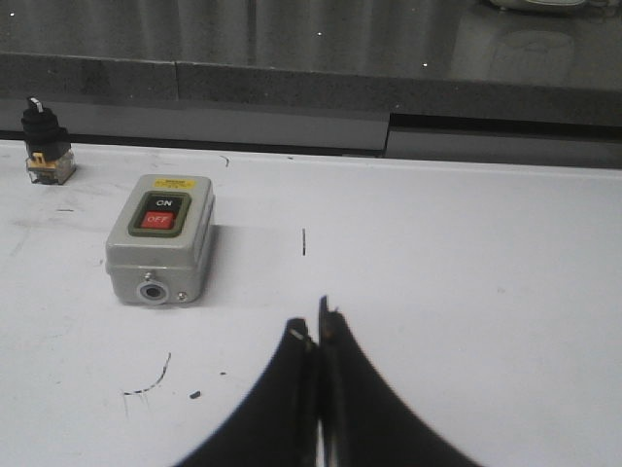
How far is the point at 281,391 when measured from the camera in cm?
8.0

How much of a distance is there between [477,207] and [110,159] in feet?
1.220

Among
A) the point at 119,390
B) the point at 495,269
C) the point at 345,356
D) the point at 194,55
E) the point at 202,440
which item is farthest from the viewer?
the point at 194,55

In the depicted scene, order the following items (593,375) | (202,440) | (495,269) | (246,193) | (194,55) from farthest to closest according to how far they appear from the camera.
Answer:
(194,55) > (246,193) > (495,269) > (593,375) > (202,440)

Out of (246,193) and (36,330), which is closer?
(36,330)

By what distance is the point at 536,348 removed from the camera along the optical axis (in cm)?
31.6

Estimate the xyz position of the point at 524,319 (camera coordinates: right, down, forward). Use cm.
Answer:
(15.2, 6.8, 33.9)

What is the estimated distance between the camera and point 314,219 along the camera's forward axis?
429 millimetres

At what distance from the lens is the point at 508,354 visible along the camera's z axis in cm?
31.0

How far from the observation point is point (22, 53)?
463 mm

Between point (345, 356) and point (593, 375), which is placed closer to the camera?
point (345, 356)

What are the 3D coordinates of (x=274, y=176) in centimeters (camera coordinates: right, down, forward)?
(-3.4, -4.7, 48.9)

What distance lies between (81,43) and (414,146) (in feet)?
1.219

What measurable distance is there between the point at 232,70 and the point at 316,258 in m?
0.216

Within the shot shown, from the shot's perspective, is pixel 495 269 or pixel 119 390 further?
pixel 495 269

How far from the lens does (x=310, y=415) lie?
86 mm

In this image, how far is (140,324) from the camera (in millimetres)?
311

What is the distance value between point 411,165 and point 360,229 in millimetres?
143

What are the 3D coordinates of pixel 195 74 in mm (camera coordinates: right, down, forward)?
(-111, -146, 475)

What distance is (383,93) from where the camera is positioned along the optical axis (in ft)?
1.599

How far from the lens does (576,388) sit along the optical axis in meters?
0.291

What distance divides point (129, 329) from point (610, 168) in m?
0.541

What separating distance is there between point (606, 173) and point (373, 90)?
0.938 ft
